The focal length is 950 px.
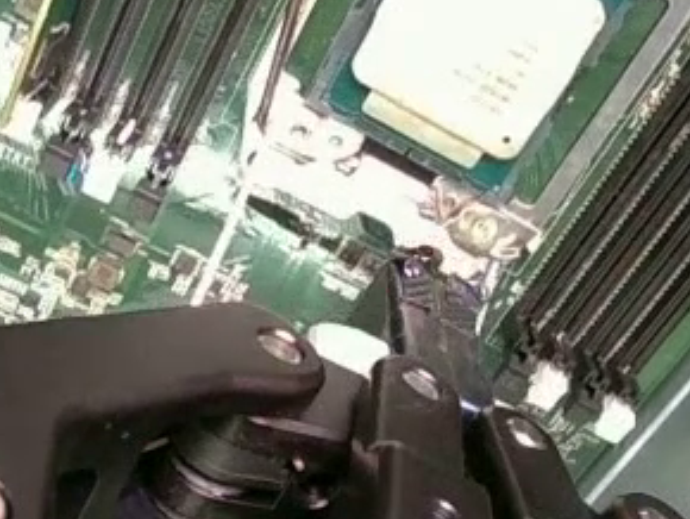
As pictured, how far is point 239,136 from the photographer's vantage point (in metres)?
0.219

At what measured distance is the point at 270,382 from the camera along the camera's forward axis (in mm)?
110

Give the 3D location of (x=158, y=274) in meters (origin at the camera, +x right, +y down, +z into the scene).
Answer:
(-0.046, 0.004, 0.234)

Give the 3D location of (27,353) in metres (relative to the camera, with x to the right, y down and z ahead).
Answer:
(-0.031, 0.009, 0.091)

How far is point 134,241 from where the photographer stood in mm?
229

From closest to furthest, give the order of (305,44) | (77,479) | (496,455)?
(77,479) → (496,455) → (305,44)

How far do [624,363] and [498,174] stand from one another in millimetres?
61

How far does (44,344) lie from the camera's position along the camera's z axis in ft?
0.308

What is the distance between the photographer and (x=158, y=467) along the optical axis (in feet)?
0.362

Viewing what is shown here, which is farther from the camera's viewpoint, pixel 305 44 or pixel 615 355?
pixel 615 355

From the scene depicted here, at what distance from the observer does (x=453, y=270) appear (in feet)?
0.741

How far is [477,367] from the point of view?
147mm

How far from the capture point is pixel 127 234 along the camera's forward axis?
22.9 centimetres

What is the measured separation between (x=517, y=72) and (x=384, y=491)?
0.130m

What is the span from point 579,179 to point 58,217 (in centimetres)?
12.3

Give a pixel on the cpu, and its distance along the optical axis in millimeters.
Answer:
(479, 29), 200 millimeters

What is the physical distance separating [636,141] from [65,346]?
158mm

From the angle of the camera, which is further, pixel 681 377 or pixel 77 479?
pixel 681 377
